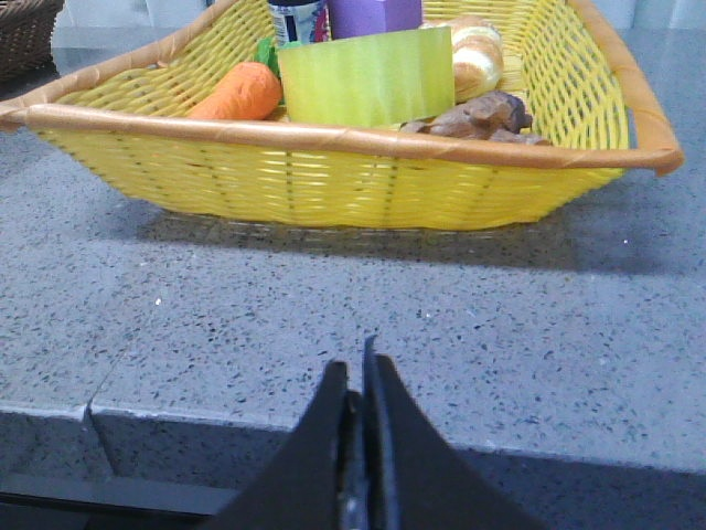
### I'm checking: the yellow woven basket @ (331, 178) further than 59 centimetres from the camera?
no

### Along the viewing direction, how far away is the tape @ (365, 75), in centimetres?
Its depth is about 30.7 centimetres.

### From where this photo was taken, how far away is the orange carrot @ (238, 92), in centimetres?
The depth is 36.0 centimetres.

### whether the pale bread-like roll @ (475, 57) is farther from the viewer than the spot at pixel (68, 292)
yes

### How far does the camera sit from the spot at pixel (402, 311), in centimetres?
The camera is 22.8 centimetres from the spot at pixel (402, 311).

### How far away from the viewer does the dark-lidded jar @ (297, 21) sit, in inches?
I'd estimate 17.2 inches.

